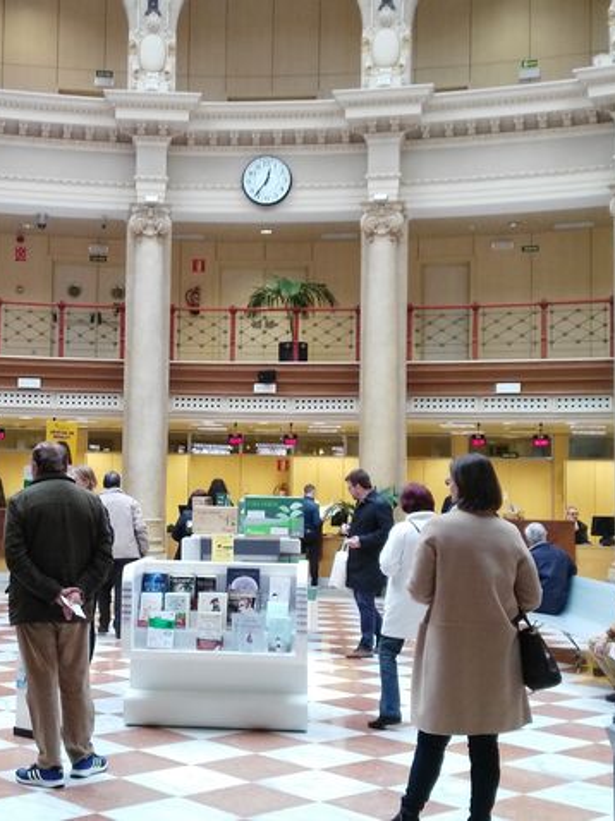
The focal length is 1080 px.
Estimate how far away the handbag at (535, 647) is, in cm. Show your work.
Edges: (524, 612), (544, 690)
Actual size ≈ 37.4 cm
Size in pixels = √((544 - 524)² + (690 - 612)²) = 81 px
Depth = focal length × actual size / size in pixels = 1080 × 37.4 / 81 = 498.7 cm
